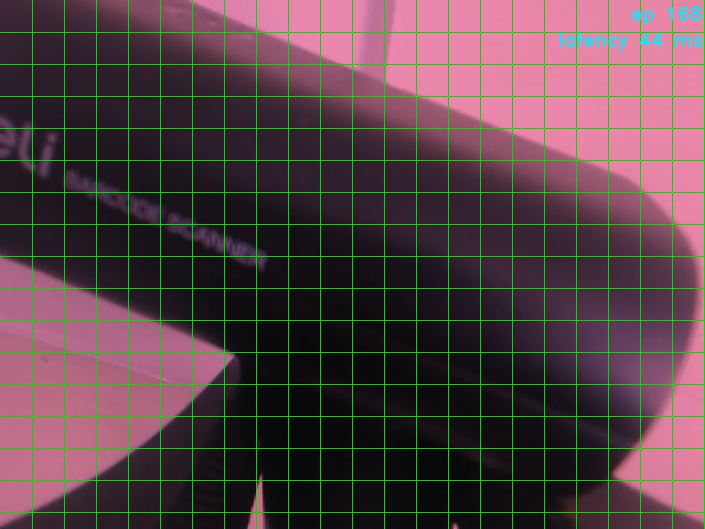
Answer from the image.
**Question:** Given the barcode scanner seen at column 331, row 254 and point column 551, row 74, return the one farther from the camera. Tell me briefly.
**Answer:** That would be point column 551, row 74.

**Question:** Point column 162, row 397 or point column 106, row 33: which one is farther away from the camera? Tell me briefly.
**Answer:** Point column 162, row 397, I'd say.

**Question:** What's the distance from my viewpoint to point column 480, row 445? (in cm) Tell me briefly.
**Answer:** I'd say 6 centimetres.

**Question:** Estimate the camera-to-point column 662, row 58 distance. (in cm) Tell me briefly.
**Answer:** 18 centimetres, roughly.

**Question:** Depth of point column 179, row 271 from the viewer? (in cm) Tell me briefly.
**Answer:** About 6 centimetres.

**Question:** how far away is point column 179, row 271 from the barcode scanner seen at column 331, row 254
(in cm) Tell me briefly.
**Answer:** Roughly 2 centimetres.

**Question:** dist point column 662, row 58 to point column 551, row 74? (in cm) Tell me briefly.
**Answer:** Somewhere around 3 centimetres.

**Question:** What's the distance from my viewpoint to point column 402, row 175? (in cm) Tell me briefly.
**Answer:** I'd say 6 centimetres.

